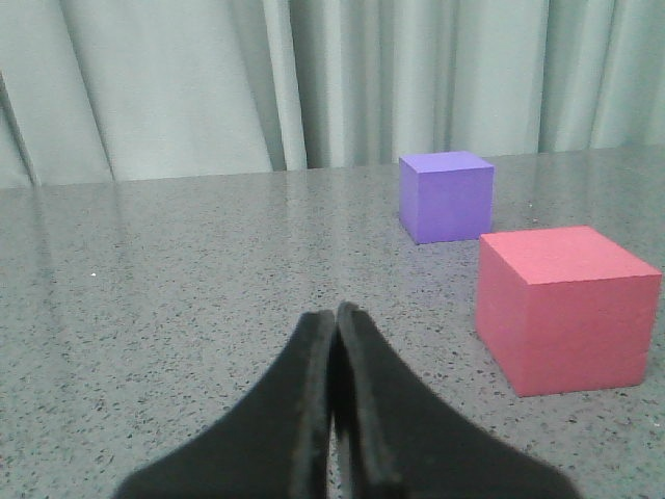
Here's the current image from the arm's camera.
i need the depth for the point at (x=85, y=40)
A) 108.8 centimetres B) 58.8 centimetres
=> B) 58.8 centimetres
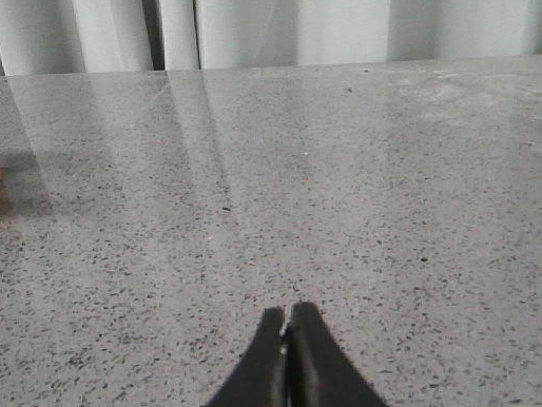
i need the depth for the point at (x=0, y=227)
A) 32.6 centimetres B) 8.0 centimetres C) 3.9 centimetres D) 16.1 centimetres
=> A) 32.6 centimetres
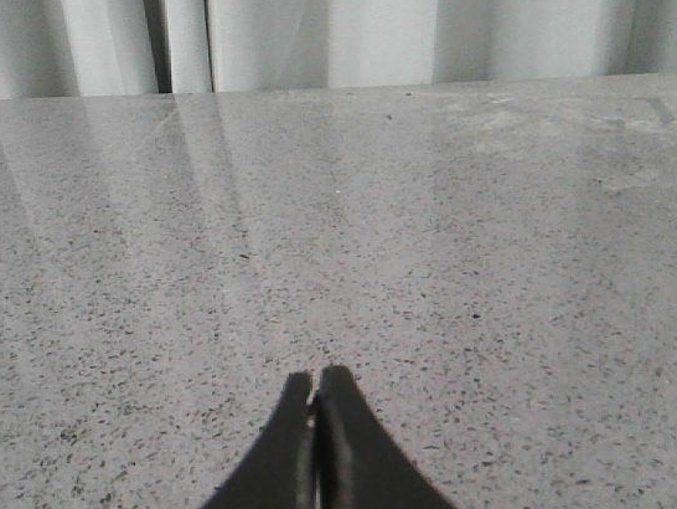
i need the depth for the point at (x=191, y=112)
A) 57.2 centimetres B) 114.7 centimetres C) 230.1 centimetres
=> A) 57.2 centimetres
